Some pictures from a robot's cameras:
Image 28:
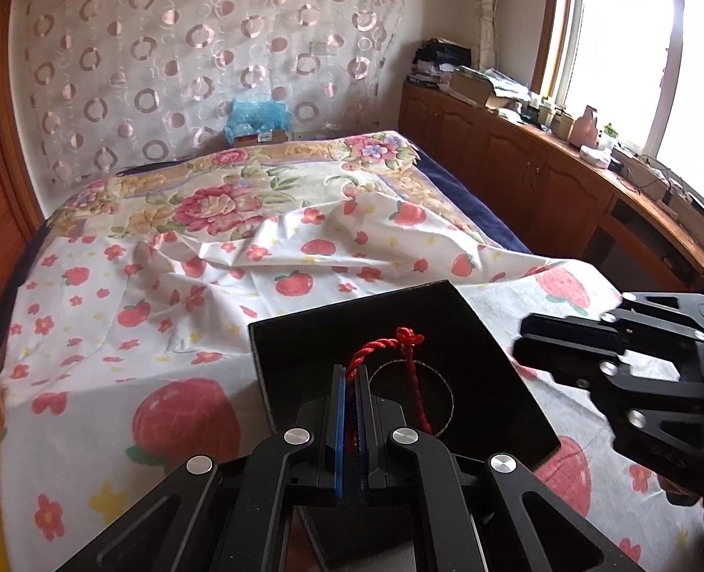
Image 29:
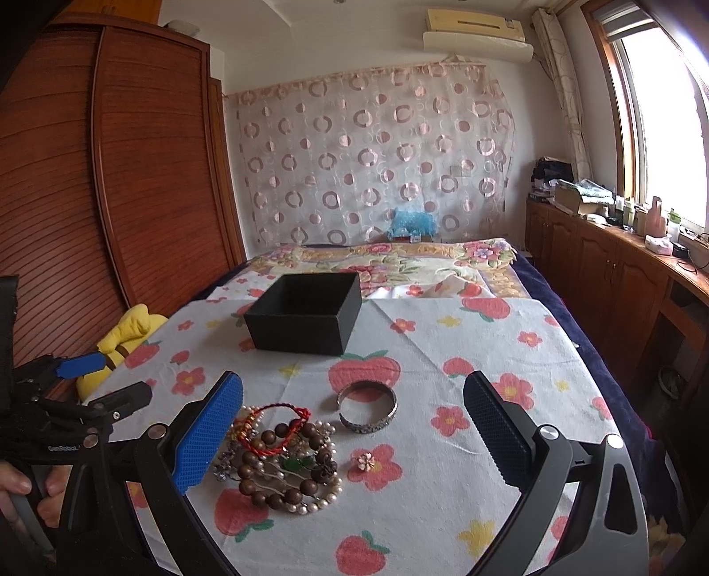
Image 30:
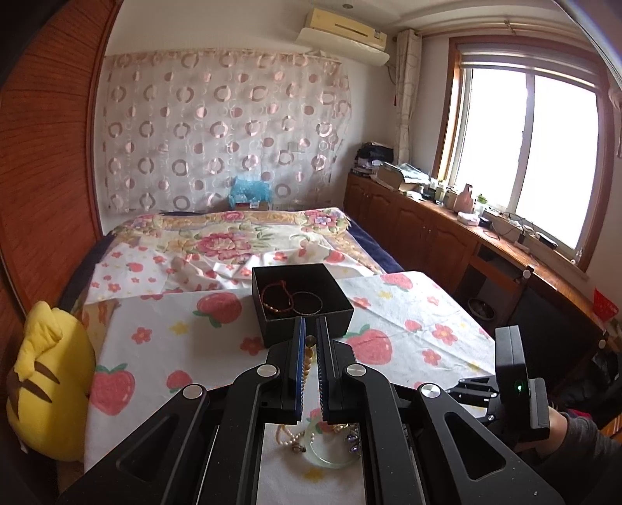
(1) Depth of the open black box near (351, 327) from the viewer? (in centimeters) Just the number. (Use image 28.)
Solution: 18.4
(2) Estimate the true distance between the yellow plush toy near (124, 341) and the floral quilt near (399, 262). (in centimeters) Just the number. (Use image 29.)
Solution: 119.2
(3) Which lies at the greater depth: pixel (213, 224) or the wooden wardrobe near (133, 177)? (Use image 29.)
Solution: pixel (213, 224)
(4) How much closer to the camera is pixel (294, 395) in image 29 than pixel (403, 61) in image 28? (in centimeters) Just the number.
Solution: 139.2
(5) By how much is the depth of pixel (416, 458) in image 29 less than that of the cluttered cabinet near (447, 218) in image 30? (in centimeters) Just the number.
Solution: 114.5
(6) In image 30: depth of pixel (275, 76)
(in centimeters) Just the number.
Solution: 155.6
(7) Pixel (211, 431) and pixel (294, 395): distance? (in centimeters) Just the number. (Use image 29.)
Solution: 20.1
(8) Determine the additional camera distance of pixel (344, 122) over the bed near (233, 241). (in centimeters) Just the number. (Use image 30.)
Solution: 81.0
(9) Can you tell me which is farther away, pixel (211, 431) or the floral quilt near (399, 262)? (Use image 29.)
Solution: floral quilt near (399, 262)
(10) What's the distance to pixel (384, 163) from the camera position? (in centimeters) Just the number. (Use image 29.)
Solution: 191.6
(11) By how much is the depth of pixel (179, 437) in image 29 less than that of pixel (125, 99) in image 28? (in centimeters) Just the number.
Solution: 108.0
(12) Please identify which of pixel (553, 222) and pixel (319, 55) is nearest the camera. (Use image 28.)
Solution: pixel (553, 222)
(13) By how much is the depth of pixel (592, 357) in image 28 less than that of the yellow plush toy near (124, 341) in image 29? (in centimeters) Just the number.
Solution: 42.4
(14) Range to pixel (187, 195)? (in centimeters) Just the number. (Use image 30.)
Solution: 183.0
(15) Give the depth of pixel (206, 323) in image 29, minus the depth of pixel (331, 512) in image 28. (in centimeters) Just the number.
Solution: 29.3
